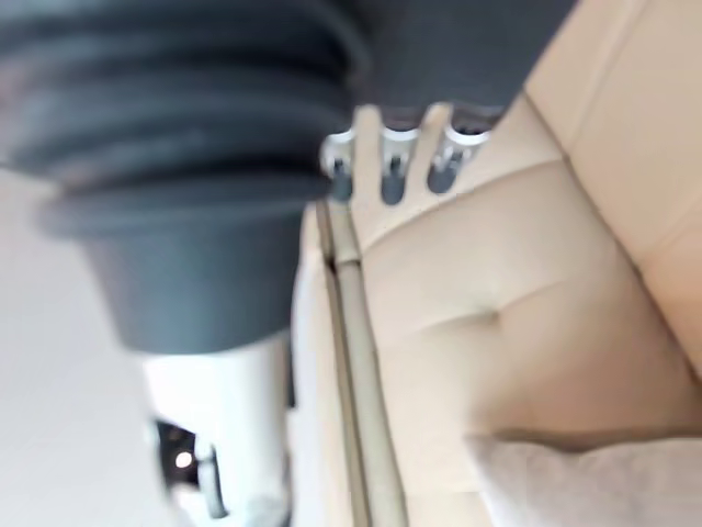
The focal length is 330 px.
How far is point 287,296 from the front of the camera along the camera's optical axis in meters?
0.101

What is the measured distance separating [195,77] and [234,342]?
0.233 ft

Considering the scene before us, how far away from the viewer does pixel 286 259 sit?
9.2 cm

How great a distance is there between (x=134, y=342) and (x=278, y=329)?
0.042m

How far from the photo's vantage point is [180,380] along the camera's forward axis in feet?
0.365

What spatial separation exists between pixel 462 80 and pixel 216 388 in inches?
4.33

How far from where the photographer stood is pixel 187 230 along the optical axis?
72 millimetres

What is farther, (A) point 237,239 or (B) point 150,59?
(A) point 237,239

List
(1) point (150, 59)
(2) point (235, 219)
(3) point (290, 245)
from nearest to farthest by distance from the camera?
1. (1) point (150, 59)
2. (2) point (235, 219)
3. (3) point (290, 245)

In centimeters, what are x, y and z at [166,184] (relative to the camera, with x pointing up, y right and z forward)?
(1.7, -3.2, 6.0)

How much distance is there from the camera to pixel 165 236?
0.242 feet

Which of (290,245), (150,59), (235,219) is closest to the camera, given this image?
(150,59)

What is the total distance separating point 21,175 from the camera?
0.060m

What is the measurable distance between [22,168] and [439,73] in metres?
0.079

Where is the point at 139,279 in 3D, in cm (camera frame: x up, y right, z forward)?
(-0.1, -5.1, 8.4)

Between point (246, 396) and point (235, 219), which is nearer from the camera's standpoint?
point (235, 219)

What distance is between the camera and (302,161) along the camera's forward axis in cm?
6.5

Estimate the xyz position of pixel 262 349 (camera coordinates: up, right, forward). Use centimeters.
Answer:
(-2.4, -2.6, 10.7)

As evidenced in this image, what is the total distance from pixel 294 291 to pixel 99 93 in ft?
0.221

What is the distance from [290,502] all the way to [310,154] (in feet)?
0.517

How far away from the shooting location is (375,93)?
0.069m

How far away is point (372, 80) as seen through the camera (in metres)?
0.064

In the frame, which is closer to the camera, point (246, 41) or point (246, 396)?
point (246, 41)
